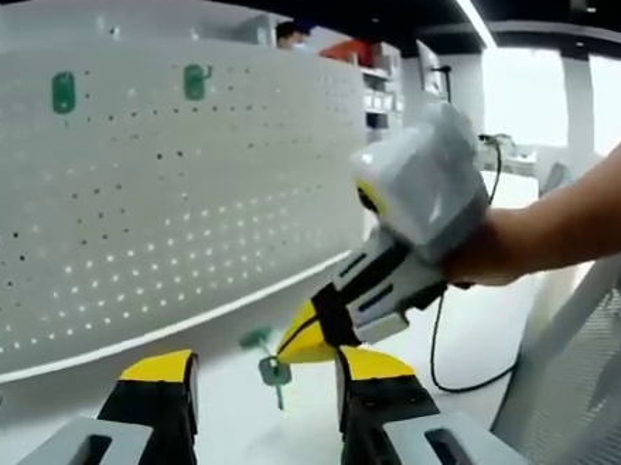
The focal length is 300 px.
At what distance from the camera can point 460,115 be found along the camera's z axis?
5.67 inches

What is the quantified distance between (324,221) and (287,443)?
37.4cm

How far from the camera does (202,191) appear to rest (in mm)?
349

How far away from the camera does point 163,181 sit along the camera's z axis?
0.31 m

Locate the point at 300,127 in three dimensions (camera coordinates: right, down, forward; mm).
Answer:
(-12, -158, 439)

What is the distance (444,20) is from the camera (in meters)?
3.48

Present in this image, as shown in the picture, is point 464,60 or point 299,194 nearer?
point 299,194

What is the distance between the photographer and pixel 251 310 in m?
0.42

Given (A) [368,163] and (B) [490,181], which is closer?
(A) [368,163]

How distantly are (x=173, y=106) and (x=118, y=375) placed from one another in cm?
32.2

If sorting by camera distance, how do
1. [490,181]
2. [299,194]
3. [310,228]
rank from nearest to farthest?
[299,194] → [310,228] → [490,181]

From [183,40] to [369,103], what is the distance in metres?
3.99

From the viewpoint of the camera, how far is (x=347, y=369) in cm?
9.3

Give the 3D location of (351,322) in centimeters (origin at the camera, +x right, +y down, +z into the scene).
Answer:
(2.7, 5.8, 18.7)

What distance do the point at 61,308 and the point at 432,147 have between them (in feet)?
1.24

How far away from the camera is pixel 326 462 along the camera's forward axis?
7.86 inches

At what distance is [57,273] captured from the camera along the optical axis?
237 mm

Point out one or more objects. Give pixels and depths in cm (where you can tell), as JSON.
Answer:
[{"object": "black cable", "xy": [457, 390]}, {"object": "green hook", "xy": [275, 375], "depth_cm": 22.1}, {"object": "white perforated mounting plate", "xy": [130, 205], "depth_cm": 28.7}]
